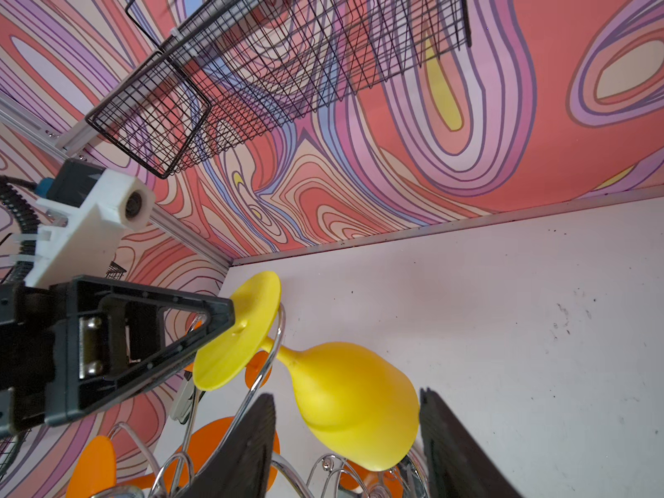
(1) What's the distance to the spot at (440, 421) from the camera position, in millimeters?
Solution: The spot at (440, 421) sits about 75 millimeters away.
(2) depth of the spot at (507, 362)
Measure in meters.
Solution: Maybe 0.382 meters.
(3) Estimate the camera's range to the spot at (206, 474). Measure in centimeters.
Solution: That's 6.3 centimeters.
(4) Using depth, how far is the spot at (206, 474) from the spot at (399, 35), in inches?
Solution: Just about 16.9 inches.
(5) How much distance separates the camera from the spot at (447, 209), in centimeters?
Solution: Its depth is about 54.9 centimeters.
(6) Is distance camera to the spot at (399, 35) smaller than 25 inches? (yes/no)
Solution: Yes.
